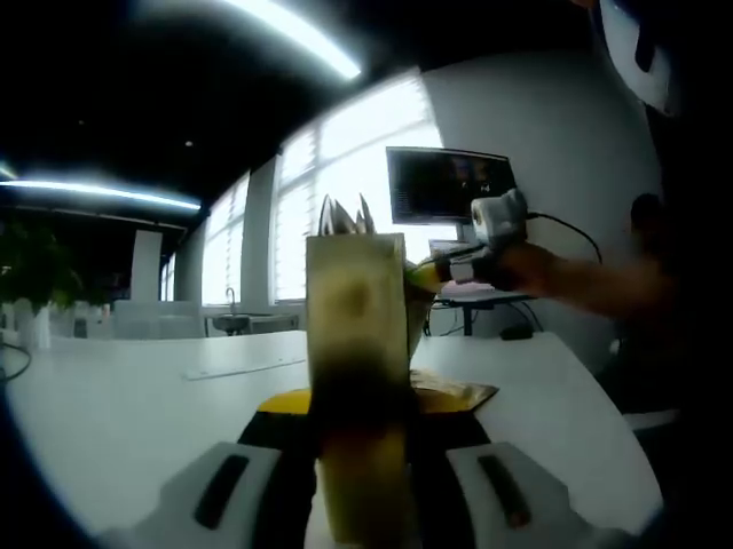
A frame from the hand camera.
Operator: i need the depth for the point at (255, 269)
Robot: around 109.1 in
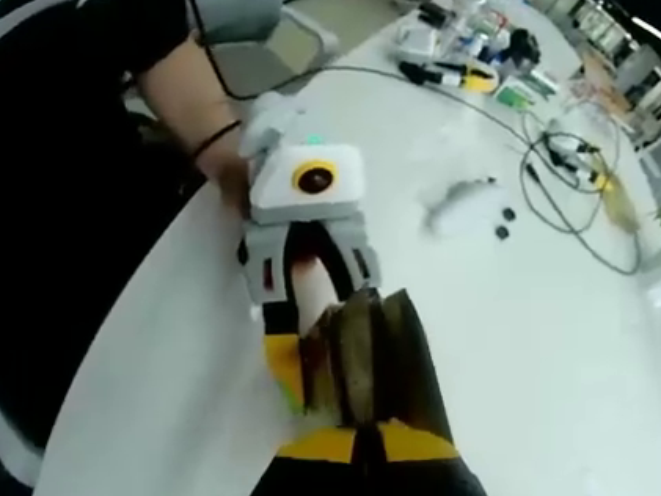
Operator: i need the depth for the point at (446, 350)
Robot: around 12.5 in
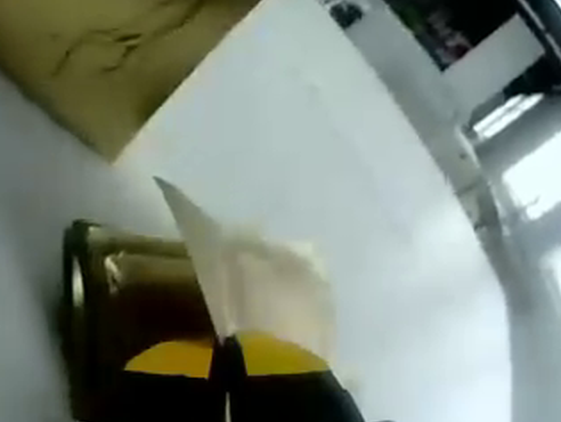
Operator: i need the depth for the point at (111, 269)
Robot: around 5.4 in
